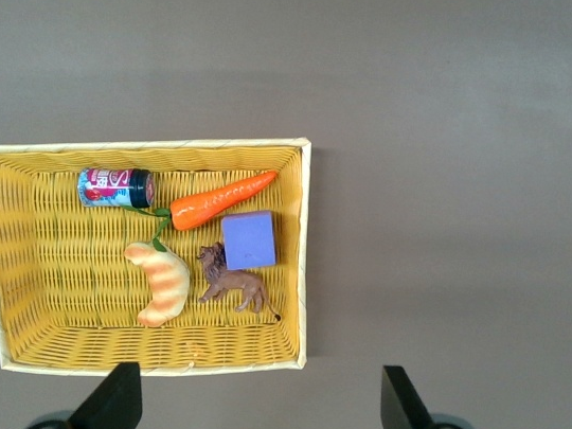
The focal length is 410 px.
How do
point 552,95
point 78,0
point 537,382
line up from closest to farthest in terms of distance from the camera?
point 78,0 → point 552,95 → point 537,382

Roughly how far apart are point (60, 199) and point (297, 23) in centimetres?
37.8

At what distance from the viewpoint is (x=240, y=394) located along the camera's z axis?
0.597 metres

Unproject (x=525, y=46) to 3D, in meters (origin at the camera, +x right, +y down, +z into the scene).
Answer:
(0.312, -0.219, 0.528)

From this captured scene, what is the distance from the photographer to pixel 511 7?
520 mm

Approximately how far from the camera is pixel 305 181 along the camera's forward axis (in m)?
0.485

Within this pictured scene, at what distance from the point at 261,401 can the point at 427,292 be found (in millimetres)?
292

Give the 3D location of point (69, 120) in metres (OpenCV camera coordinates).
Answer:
(-0.276, -0.120, 0.526)

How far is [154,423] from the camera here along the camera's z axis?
0.601 metres

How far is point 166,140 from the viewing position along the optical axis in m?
0.534

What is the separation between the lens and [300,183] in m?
0.492

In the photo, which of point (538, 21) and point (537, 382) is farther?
point (537, 382)

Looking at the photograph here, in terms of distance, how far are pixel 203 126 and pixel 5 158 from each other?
0.232m

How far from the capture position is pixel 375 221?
56.0cm

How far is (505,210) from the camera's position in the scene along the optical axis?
0.563 m

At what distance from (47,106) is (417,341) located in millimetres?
595

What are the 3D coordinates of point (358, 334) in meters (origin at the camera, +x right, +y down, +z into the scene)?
(0.105, 0.173, 0.586)

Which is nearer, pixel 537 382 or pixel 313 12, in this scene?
pixel 313 12

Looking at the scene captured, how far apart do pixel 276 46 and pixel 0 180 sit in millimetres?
375

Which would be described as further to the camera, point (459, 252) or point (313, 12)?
point (459, 252)

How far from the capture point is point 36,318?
554 millimetres

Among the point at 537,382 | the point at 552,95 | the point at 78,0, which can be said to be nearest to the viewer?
the point at 78,0

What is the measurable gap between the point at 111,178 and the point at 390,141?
1.161 feet
